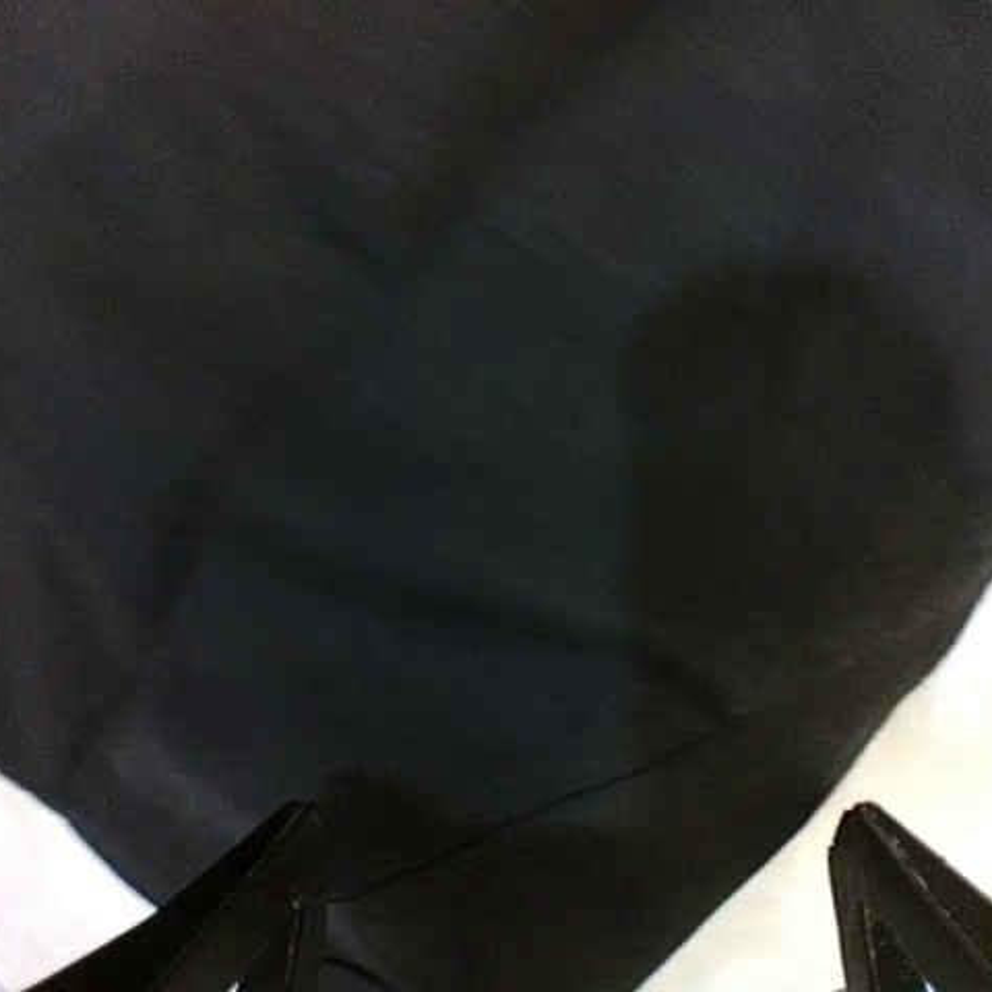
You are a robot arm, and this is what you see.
> How far must the end effector move forward until its tips are level with the black garment located at x=488, y=424 in cm?
around 2.7 centimeters
> How big is the sideways gap from the hand to the black garment located at x=488, y=424, and which way in cm?
1.3 centimeters left
> The black garment located at x=488, y=424: how far above or below the gripper axis, as the wrist camera sees it in cm?
5.5 centimeters up
